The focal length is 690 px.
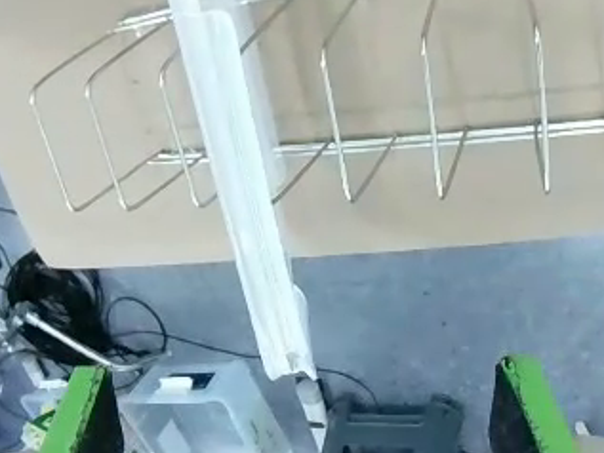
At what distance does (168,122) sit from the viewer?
406mm

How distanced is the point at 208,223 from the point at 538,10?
0.237 meters

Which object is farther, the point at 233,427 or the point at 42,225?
the point at 233,427

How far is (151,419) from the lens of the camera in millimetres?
1848

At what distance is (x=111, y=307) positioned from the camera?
1828 millimetres

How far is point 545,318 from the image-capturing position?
1434 mm

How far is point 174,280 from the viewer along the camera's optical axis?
69.25 inches

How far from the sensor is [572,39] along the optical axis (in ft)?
1.022

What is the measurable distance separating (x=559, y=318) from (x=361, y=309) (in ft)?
1.481

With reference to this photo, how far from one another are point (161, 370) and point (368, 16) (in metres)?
1.638

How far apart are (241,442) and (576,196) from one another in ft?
5.529

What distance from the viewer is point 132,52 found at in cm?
38.8

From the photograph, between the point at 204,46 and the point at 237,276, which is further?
the point at 237,276

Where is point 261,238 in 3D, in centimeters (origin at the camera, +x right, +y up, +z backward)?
(-1.2, -0.4, -21.4)

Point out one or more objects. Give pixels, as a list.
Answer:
- wire rack [435, 86]

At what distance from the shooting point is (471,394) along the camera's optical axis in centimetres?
162.3

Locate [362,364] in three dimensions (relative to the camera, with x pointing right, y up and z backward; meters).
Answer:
(0.151, -0.341, -1.681)

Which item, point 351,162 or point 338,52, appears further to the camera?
point 351,162
